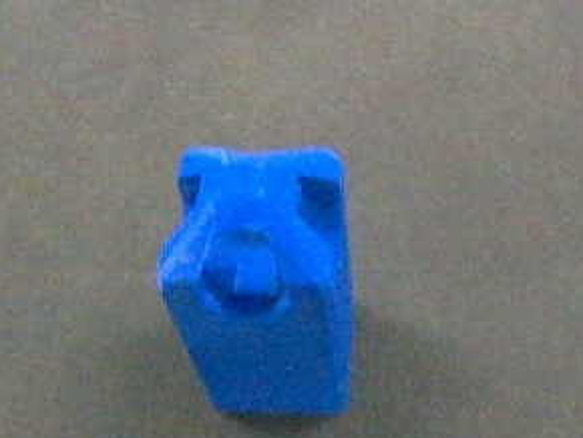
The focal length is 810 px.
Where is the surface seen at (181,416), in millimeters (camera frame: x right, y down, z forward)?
(-37, 68, 272)

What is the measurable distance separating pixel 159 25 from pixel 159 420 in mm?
209

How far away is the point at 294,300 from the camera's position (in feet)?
0.668

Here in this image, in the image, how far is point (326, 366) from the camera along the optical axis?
230 millimetres

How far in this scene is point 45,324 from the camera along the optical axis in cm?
30.3

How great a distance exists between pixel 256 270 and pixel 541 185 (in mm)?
160

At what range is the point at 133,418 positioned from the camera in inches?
10.79

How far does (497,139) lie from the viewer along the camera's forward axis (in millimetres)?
335

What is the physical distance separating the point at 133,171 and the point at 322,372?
5.86 inches

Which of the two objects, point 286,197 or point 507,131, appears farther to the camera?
point 507,131

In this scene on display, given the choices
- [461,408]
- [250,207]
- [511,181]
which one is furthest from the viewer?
[511,181]

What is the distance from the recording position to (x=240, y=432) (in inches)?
10.46

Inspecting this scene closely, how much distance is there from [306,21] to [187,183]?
0.196 m

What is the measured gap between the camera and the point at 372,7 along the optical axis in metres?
0.396

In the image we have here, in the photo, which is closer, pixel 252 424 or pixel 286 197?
pixel 286 197

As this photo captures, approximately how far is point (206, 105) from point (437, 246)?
12.6 cm

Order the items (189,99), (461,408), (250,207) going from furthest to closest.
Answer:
1. (189,99)
2. (461,408)
3. (250,207)

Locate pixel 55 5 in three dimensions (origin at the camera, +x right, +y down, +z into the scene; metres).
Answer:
(-0.118, -0.106, 0.424)

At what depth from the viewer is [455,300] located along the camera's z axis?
289 mm

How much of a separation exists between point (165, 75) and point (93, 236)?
93mm

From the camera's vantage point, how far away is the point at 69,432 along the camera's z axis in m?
0.274

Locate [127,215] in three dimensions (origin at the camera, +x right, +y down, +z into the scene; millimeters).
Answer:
(-65, 0, 330)
